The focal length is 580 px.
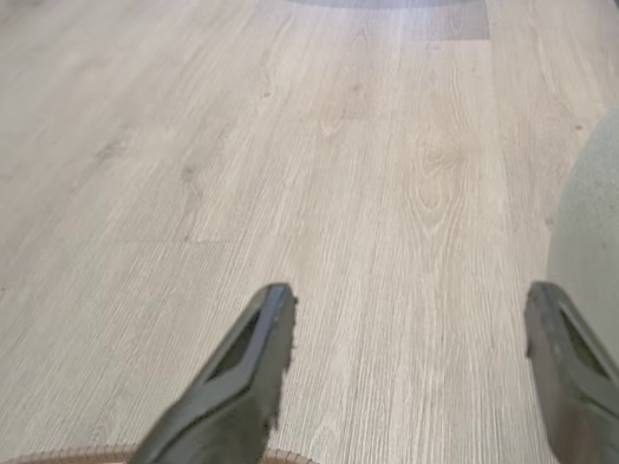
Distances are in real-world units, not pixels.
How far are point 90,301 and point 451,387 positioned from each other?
1.507ft

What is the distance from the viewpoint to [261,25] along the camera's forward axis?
134.8cm

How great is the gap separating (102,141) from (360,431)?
2.366 ft

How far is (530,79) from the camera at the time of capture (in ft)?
3.300

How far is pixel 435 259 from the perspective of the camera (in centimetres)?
72.4

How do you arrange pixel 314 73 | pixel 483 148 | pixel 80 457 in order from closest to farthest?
1. pixel 80 457
2. pixel 483 148
3. pixel 314 73

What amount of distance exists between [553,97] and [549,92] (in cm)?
1.8

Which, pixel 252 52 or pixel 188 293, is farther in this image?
pixel 252 52

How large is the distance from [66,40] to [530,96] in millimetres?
1061

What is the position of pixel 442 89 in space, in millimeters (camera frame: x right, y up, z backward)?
(241, 260, -1028)

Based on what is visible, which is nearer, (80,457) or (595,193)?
(595,193)

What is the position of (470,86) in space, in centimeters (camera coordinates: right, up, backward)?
(29.3, 26.4, -101.9)

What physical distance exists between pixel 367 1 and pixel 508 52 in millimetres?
421

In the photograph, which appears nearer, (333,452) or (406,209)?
(333,452)

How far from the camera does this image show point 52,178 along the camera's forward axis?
3.283ft

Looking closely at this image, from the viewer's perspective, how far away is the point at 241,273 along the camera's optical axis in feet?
2.515

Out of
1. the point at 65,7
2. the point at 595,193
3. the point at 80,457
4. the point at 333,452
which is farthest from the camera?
the point at 65,7

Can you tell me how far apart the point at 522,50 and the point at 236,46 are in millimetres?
603

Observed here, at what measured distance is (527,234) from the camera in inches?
28.53

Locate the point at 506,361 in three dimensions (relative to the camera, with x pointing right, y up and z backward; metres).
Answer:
(0.208, -0.138, -0.599)

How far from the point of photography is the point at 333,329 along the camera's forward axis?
0.676m

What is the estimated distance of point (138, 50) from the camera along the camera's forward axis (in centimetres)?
133.0

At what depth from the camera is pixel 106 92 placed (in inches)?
46.93
